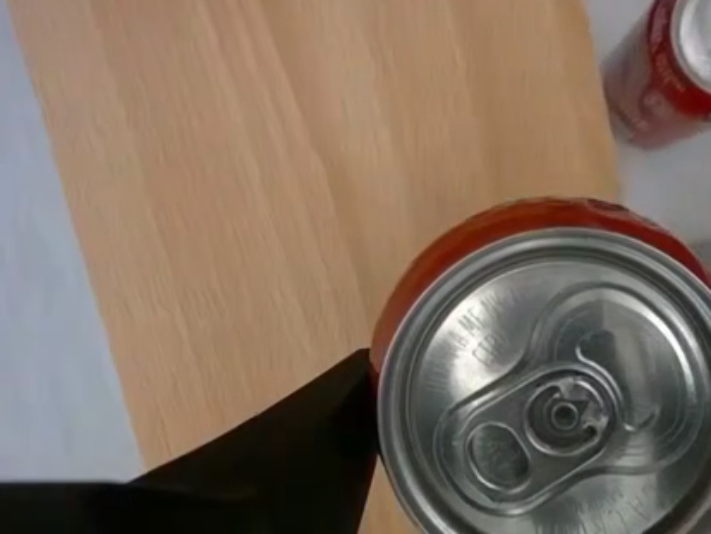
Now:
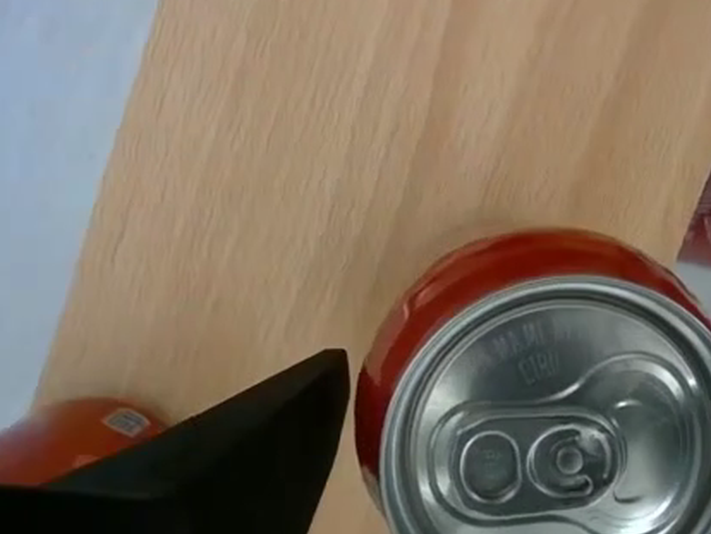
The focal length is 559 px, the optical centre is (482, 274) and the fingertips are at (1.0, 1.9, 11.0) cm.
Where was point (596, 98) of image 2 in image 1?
[458, 72]
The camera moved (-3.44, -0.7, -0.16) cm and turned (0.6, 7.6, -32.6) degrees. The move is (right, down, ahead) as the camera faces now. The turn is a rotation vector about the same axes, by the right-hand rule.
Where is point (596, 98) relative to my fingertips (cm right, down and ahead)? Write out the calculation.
Same point in image 1: (458, 72)
Lens distortion: small
Without the rotation = (458, 72) rotated by (-0.6, -7.6, 32.6) degrees = (499, 76)
Shift in x = 499 - 596 = -97 px
Pixels from centre = 499 - 482 = 17 px
Depth = (focal length × move right - pixels from centre × move ahead) / shift = (559 × (-3.44) - 17 × (-0.16)) / (-97) = (-1922.96 - (-2.72)) / (-97) = -1920.24 / (-97) = 19.8 cm
Right of the camera = (x - centre x) × depth / focal length = (596 - 482) × 19.8 / 559 = 4.0 cm
Down from the camera = (y - centre y) × depth / focal length = (98 - 274) × 19.8 / 559 = -6.2 cm
Offset = (right, down, depth) - fingertips = (4.0, -6.2, 19.8) - (1.0, 1.9, 11.0) = (3.0, -8.1, 8.8) cm
Is that point where the fingertips would close? no
